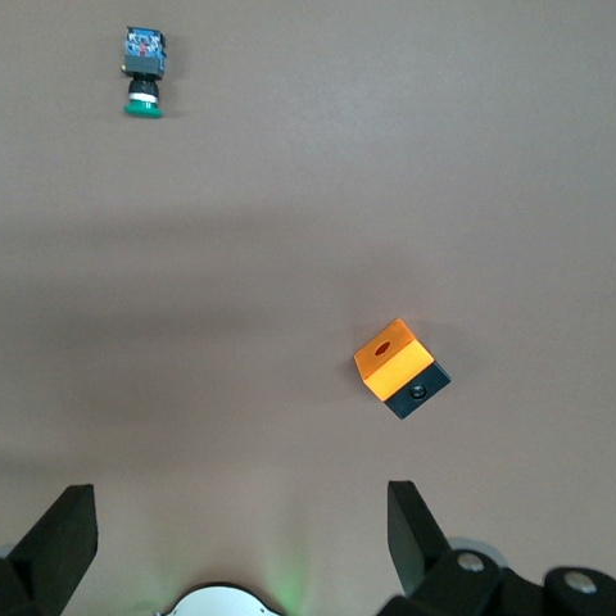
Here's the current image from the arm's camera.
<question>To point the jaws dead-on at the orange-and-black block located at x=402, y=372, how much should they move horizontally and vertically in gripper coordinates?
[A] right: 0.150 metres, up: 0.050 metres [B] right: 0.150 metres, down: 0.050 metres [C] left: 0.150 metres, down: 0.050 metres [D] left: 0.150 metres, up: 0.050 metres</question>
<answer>B</answer>
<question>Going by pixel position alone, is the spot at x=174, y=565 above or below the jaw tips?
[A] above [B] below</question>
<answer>B</answer>
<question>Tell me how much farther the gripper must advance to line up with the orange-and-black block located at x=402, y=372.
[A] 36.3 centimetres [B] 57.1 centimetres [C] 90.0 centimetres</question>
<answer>A</answer>
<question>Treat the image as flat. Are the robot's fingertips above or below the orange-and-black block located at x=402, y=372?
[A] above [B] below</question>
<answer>B</answer>
